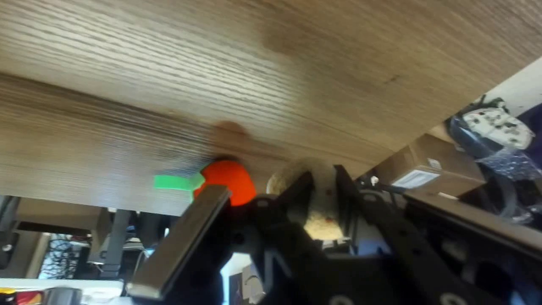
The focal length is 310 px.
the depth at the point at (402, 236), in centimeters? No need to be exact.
10cm
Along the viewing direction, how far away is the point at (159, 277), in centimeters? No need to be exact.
8cm
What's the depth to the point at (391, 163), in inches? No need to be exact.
53in
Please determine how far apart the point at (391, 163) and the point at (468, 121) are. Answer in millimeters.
340mm
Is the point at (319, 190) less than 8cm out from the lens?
no
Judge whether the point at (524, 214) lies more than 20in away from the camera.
yes
